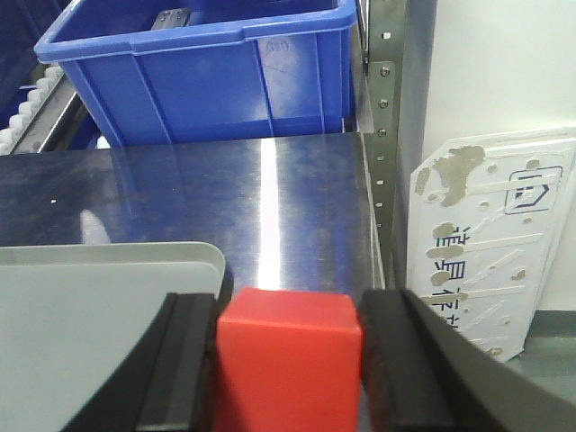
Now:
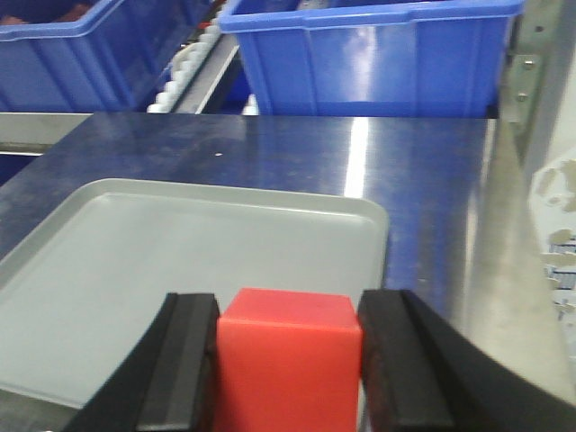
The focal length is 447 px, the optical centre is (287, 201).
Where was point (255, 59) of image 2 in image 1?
[89, 89]
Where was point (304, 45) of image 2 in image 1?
[140, 71]
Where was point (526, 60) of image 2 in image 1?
[382, 67]
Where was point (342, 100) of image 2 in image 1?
[197, 124]
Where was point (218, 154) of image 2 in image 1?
[52, 201]
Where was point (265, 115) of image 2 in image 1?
[117, 147]
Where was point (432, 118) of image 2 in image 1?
[290, 136]
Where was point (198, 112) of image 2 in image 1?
[39, 150]
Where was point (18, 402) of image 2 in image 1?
out of view
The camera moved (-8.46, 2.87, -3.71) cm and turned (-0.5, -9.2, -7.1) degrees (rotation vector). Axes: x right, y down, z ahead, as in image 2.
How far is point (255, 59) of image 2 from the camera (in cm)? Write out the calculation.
Same point in image 1: (89, 89)
Lens distortion: small
Corrected for the turn = (89, 89) rotated by (0.5, 9.2, 7.1) degrees = (184, 73)
Shift in x = 184 − 255 = -71 px
Pixels from centre = 184 − 287 = -103 px
Depth = (focal length × move right − pixels from centre × move ahead) ÷ shift = (447 × (-8.46) − (-103) × (-3.71)) ÷ (-71) = (-3781.62 − 382.13) ÷ (-71) = -4163.75 ÷ (-71) = 58.6 cm
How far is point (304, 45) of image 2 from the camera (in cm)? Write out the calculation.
Same point in image 1: (140, 71)
Lens distortion: small
Corrected for the turn = (140, 71) rotated by (0.5, 9.2, 7.1) degrees = (232, 59)
Shift in x = 232 − 304 = -72 px
Pixels from centre = 232 − 287 = -55 px
Depth = (focal length × move right − pixels from centre × move ahead) ÷ shift = (447 × (-8.46) − (-55) × (-3.71)) ÷ (-72) = (-3781.62 − 204.05) ÷ (-72) = -3985.67 ÷ (-72) = 55.4 cm
